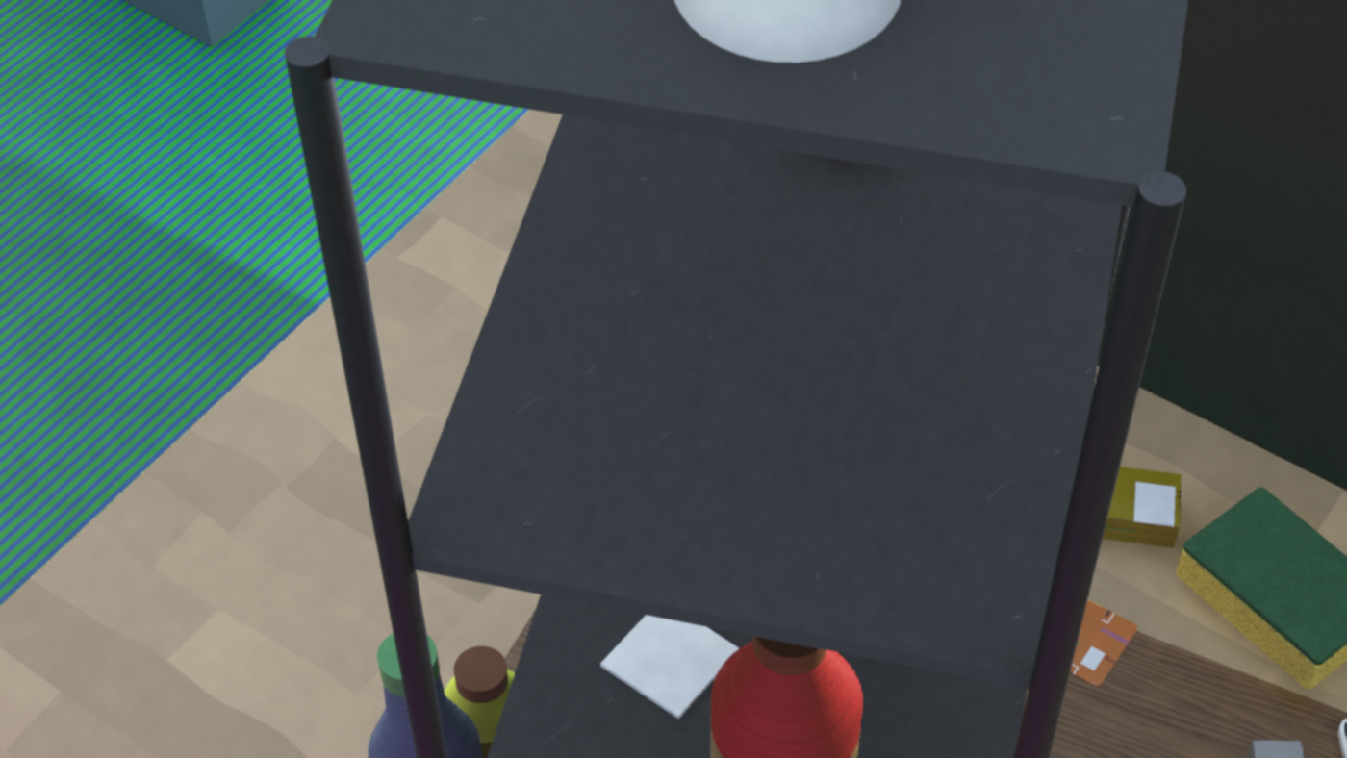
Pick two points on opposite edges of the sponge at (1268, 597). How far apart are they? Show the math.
Actual size: about 7.9 cm
Edges: (1240, 630), (1322, 537)
Size in the image = sqrt((1322 - 1240)^2 + (630 - 537)^2) = 124 px
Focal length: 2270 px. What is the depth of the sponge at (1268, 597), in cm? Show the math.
Distance from the camera = focal length * actual size / size in the image = 2270 * 7.9 / 124 = 144.6 cm
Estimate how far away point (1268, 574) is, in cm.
140.4
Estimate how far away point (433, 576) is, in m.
1.449
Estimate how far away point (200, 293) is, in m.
2.484
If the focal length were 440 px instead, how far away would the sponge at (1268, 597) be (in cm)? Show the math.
Distance from the camera = focal length * actual size / size in the image = 440 * 7.9 / 124 = 28.0 cm
